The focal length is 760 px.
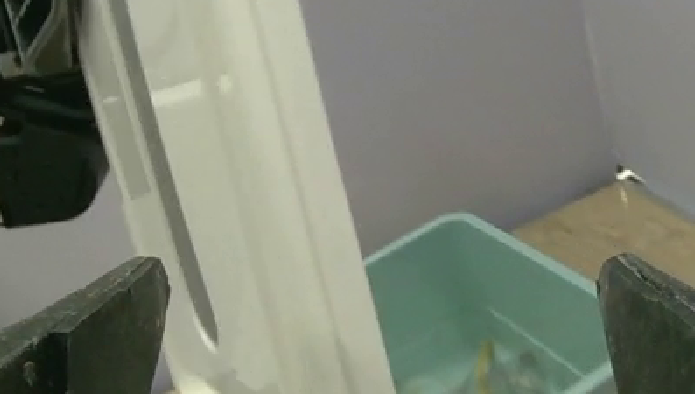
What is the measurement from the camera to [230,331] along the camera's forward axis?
26.1 centimetres

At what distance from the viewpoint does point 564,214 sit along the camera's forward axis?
3.131 ft

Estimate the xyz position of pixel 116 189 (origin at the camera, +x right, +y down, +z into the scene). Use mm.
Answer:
(-256, -8, 857)

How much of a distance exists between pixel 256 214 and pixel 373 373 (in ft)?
0.163

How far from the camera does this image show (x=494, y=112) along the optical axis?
94.6 cm

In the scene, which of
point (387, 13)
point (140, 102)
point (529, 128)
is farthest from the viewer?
point (529, 128)

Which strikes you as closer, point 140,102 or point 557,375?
point 140,102

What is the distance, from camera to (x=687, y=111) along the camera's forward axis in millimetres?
804

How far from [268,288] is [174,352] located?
17.4cm

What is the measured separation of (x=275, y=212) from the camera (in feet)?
0.608

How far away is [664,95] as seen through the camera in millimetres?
833

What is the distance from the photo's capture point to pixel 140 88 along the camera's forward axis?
0.932 ft

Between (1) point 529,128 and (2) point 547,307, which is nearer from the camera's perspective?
(2) point 547,307

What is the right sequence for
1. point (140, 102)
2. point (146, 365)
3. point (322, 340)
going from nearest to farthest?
1. point (146, 365)
2. point (322, 340)
3. point (140, 102)

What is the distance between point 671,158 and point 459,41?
0.945 ft

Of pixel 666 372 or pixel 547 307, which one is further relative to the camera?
pixel 547 307

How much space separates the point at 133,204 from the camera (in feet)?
1.122

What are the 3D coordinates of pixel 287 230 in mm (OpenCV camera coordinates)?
(-14, 8, 185)

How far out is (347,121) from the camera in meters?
0.900

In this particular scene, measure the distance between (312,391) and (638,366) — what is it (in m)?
0.090

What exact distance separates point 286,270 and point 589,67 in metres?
0.861

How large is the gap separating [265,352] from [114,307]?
0.355 feet

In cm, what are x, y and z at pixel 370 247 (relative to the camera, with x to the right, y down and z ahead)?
(3.0, 6.4, 96.1)
